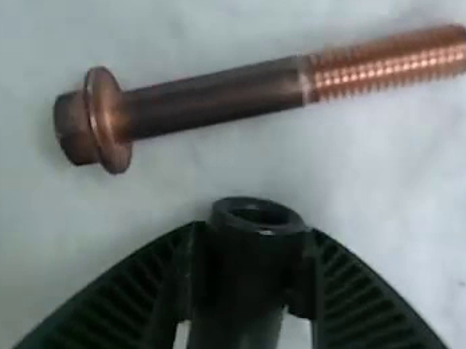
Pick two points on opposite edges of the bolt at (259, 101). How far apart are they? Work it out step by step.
Physical size ≈ 7.0 cm
Edges: (54, 127), (430, 81)
Apparent size = √((430 - 54)² + (127 - 81)²) = 379 px
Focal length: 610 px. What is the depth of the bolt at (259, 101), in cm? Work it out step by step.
Distance = focal length · physical size / apparent size = 610 · 7.0 / 379 = 11.3 cm
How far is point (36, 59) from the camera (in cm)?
12.9
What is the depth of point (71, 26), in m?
0.126
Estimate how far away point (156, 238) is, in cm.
13.0
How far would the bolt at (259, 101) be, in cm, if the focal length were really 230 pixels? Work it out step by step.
Distance = focal length · physical size / apparent size = 230 · 7.0 / 379 = 4.2 cm
